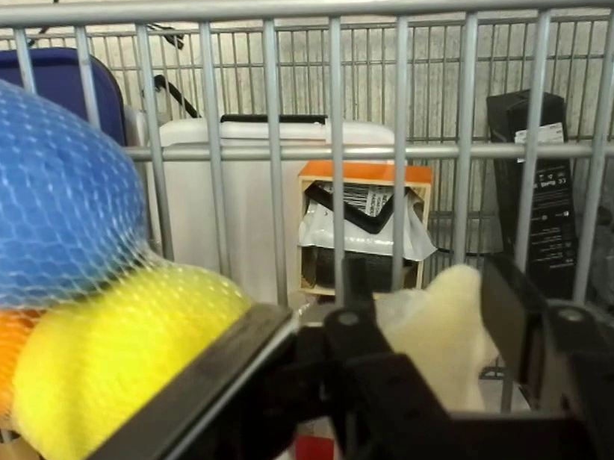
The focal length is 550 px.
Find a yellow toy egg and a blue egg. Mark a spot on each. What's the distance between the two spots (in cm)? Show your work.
Yellow toy egg: at (113, 342), depth ≈ 14.9 cm
Blue egg: at (1, 200), depth ≈ 13.2 cm
Offset in the image plane ≈ 4.3 cm
Depth offset = 14.9 − 13.2 = 1.7 cm
Distance = √(offset in the image plane² + depth offset²) = √(4.3² + 1.7²) = 4.6 cm
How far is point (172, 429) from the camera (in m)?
0.09
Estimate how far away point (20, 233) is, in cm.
13.5
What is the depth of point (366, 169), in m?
0.57
